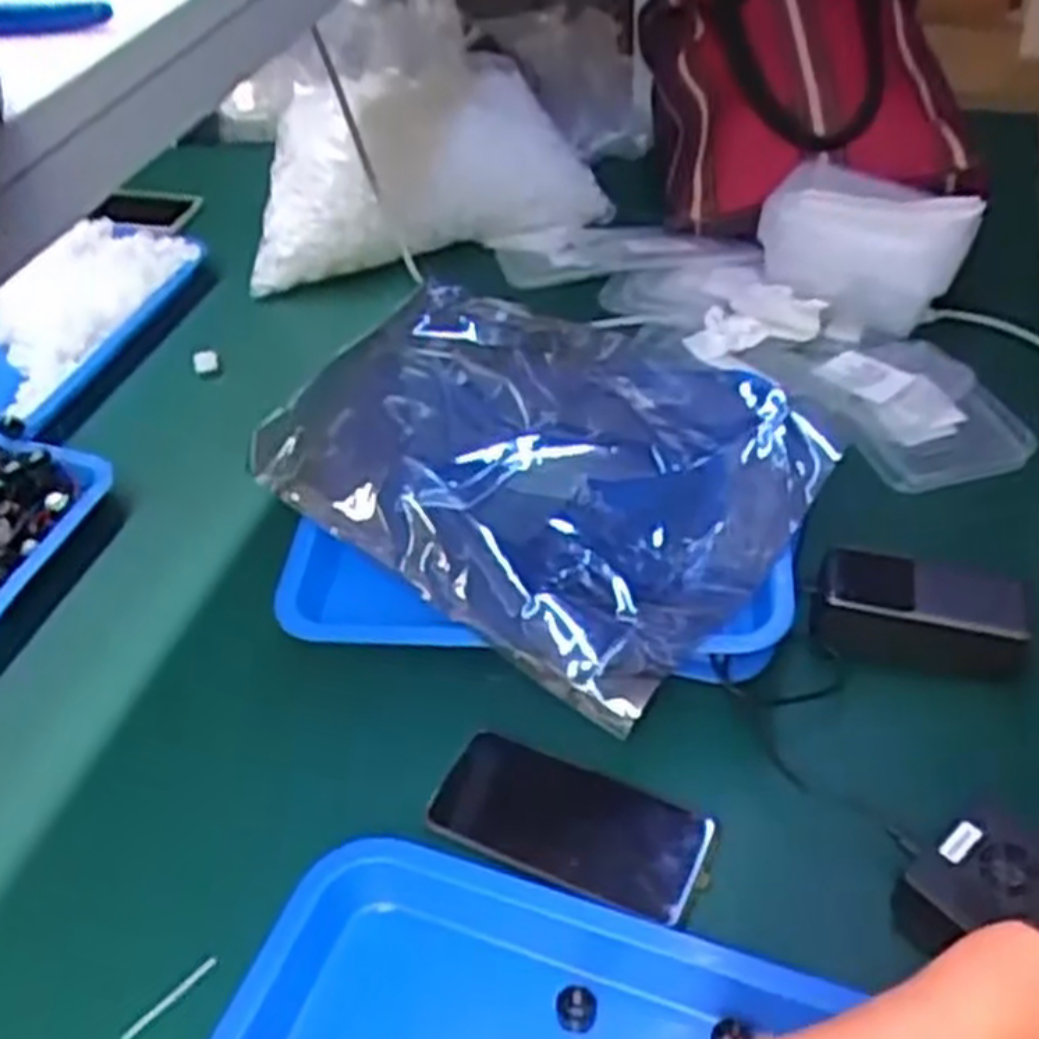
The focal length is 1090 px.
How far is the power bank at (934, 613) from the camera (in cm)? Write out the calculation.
Opposite edges: (813, 597), (1031, 636)
Actual size ≈ 13.8 cm
Apparent size = √((1031 − 813)² + (636 − 597)²) = 221 px
Distance from the camera = focal length × actual size ÷ apparent size = 1090 × 13.8 ÷ 221 = 68.1 cm
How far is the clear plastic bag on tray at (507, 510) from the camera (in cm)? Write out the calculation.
Opposite edges: (369, 331), (745, 600)
Actual size ≈ 30.7 cm
Apparent size = √((745 − 369)² + (600 − 331)²) = 462 px
Distance from the camera = focal length × actual size ÷ apparent size = 1090 × 30.7 ÷ 462 = 72.4 cm
